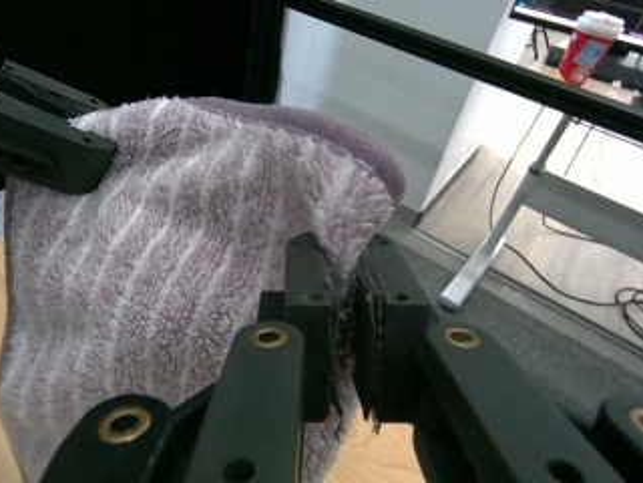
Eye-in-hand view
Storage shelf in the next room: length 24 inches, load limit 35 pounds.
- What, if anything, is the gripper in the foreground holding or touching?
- It is gripping the edge of a fluffy, light purple striped towel.
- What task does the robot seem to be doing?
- It seems to be handling or folding a cloth.
- Depth estimate for pixel x=449, y=292, please.
- 1.45 m
- Looking at this photo, would you say pixel x=479, y=304 is nearer to the camera than the towel at x=175, y=292? (Y/N)
- N
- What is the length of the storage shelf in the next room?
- 24 inches
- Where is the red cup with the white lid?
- The red cup is on a desk in the background.
- Which is closest to the camera between pixel x=330, y=190 and pixel x=479, y=159?
- Pixel x=330, y=190
- What's the range from the camera to pixel x=410, y=242?
- 1.66 m
